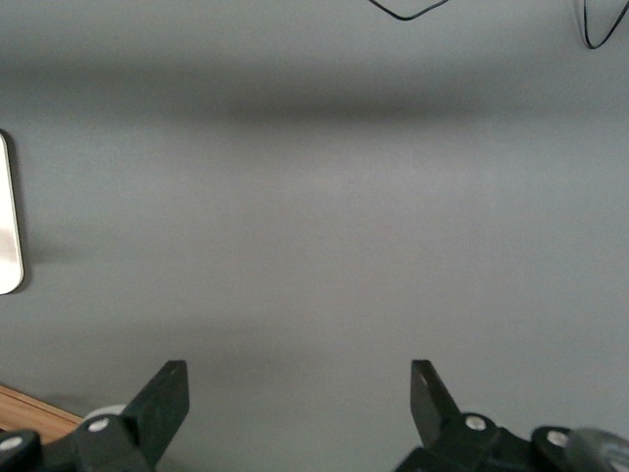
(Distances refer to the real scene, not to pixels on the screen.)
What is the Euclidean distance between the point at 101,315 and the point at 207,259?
The point at 101,315 and the point at 207,259 sit about 187 mm from each other.
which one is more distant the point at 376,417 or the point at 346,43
Of the pair the point at 376,417 and the point at 346,43, the one farther out is the point at 376,417.
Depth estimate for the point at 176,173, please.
The point at 176,173 has a depth from the camera of 577 mm.
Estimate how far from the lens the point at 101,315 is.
The scene depth at the point at 101,315 is 604 mm.
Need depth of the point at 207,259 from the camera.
The point at 207,259 sits 595 mm from the camera.
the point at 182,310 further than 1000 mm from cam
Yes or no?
no
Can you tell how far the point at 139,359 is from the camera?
From where the picture was taken, the point at 139,359 is about 616 mm away.
